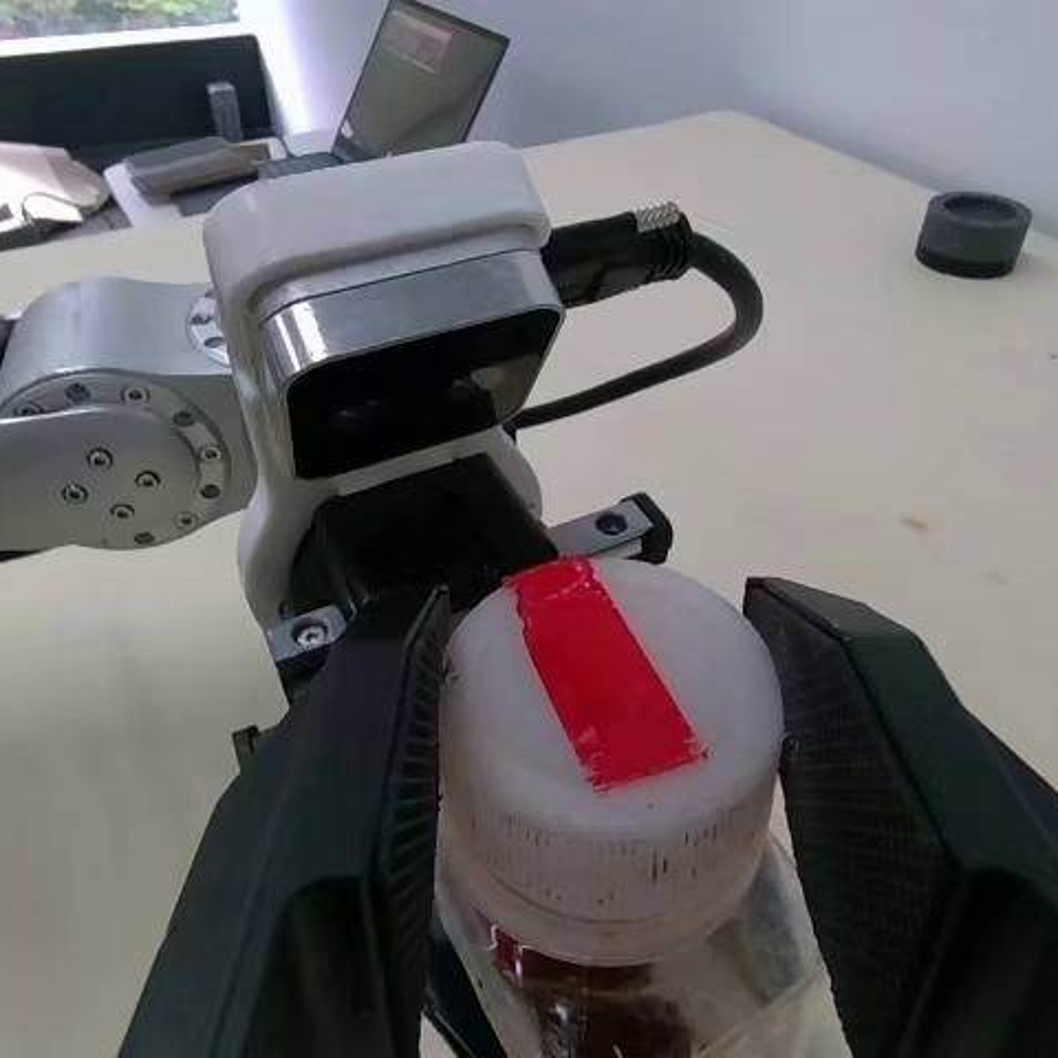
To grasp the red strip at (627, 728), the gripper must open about 1 centimetre.
